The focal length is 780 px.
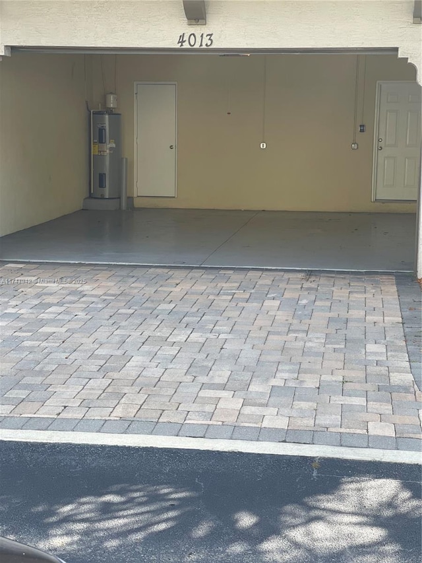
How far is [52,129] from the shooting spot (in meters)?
13.8

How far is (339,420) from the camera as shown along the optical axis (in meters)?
4.91

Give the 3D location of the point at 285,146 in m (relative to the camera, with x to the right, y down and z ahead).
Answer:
(1.50, -2.71, 15.57)

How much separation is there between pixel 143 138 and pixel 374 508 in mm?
13188

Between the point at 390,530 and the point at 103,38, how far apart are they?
274 inches

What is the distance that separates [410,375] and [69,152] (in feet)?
34.3

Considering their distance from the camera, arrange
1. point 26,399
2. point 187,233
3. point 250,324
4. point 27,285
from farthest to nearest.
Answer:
1. point 187,233
2. point 27,285
3. point 250,324
4. point 26,399

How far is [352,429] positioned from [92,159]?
11.9m

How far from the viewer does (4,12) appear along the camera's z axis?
29.7 feet

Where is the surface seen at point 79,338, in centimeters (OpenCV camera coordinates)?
(-113, 49, 668)

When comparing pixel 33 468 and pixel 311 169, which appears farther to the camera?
pixel 311 169

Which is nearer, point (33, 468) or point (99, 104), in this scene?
point (33, 468)

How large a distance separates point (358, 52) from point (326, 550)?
665 cm

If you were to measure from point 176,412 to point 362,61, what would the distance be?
38.3 feet

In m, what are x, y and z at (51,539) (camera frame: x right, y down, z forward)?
(-0.73, 1.17, 3.52)

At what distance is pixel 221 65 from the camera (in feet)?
51.0

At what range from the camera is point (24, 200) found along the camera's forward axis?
1277 centimetres

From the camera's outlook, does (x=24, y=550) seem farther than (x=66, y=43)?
No

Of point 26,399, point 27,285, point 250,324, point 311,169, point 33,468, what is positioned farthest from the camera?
point 311,169

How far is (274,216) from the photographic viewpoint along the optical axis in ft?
48.6

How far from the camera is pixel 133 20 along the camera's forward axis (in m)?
8.87

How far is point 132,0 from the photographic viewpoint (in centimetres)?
881

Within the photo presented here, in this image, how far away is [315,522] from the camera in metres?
3.68
